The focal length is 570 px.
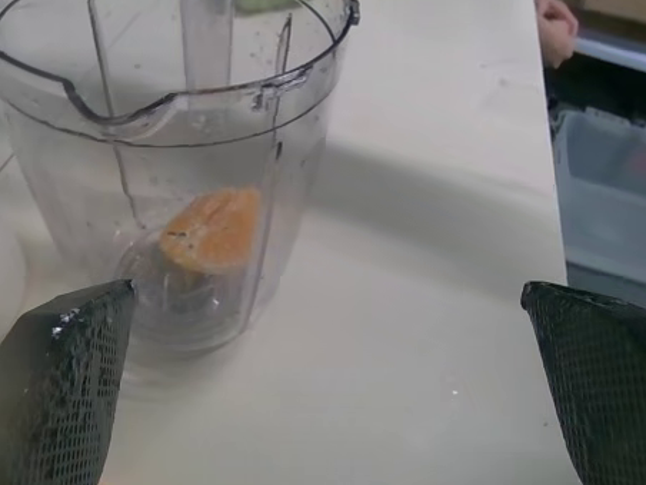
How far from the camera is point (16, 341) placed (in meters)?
0.066

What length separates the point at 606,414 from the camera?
78 millimetres

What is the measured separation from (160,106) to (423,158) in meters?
0.304

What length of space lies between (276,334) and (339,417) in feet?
0.184

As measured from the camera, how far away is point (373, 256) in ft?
1.144

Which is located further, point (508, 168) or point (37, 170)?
point (508, 168)

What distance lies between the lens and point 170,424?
26.4cm

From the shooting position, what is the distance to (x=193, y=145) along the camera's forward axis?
0.523 ft

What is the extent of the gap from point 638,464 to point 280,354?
235 millimetres

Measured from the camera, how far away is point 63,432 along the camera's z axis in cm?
6.3

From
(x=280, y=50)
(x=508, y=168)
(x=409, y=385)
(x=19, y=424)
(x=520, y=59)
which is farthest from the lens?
(x=520, y=59)

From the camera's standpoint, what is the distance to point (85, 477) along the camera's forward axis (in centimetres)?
7.0

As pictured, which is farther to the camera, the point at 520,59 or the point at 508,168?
the point at 520,59

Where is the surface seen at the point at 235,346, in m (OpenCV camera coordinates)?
(-0.047, 0.056, 0.296)

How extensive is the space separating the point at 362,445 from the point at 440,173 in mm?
215

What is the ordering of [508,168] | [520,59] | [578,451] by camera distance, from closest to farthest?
[578,451], [508,168], [520,59]

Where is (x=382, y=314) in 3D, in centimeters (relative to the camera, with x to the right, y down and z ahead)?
(3.3, 4.1, 32.2)

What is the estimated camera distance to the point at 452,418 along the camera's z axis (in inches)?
11.21

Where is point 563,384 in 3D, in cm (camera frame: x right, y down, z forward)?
(3.8, 2.2, 9.0)

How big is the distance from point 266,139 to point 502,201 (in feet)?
0.876

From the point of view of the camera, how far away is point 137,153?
156mm

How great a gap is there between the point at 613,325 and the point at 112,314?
7.1cm

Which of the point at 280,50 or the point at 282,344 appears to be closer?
the point at 280,50
